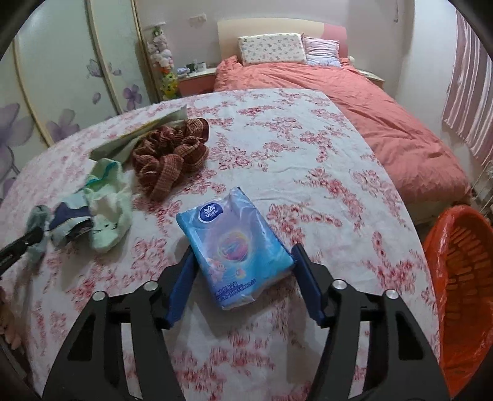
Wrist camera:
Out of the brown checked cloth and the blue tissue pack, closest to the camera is the blue tissue pack.
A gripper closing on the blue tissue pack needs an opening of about 2 in.
